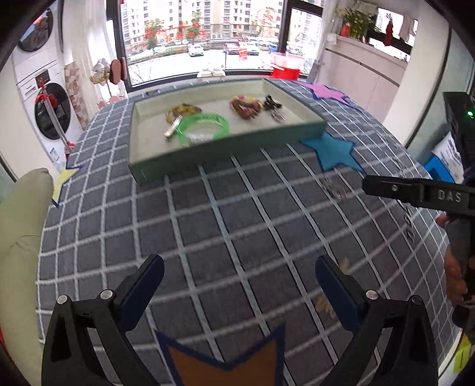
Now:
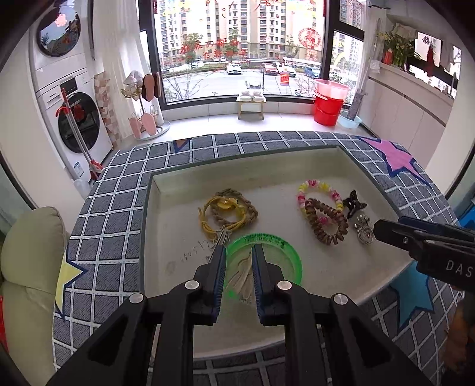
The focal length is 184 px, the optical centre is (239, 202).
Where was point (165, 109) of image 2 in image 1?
[130, 91]
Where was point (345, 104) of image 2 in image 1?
[302, 74]
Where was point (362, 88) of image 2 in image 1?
[319, 59]
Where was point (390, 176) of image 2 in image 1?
[314, 99]
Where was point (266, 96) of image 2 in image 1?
[226, 70]
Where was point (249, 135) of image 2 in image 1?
[200, 83]
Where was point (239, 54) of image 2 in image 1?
[201, 35]
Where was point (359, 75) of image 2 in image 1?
[317, 48]
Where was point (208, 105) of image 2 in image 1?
[171, 84]
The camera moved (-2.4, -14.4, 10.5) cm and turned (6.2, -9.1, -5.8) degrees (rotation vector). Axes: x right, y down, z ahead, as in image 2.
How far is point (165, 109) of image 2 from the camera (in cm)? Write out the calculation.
Match in image 1: (130, 91)
Lens distortion: too large to triangulate
Depth ≈ 164.4 cm
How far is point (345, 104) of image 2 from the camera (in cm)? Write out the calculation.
Match in image 1: (302, 74)
Lens distortion: too large to triangulate
Depth ≈ 164.3 cm
